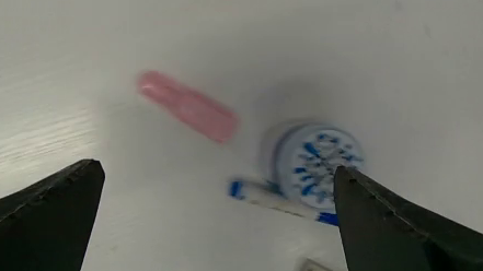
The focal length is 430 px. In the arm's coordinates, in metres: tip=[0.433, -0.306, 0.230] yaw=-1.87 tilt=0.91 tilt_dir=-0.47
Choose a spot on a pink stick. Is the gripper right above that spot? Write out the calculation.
Pink stick: pixel (188, 106)
Where the gripper would land: (169, 147)
Error right in the picture ~ 0.015 m
Error up in the picture ~ 0.034 m
Picture right, in the arm's axes = (cos(yaw), sin(yaw)) = (cos(-1.87), sin(-1.87)) = (-0.295, -0.956)
Picture up, in the arm's axes = (-sin(yaw), cos(yaw)) = (0.956, -0.295)
Move = error right * picture right + error up * picture up = 0.015 * (-0.295, -0.956) + 0.034 * (0.956, -0.295) = (0.028, -0.024) m
Target = tip + move = (0.433, -0.306) + (0.028, -0.024) = (0.461, -0.330) m
Length of the move = sqrt(0.028**2 + (-0.024)**2) = 0.037 m
Lined up (within 0.02 m)? 0.037 >= 0.02, so no
